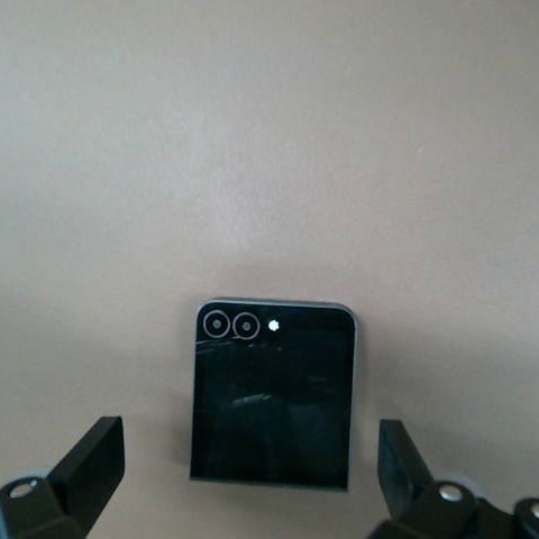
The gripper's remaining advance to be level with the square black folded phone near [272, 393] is 34 millimetres.
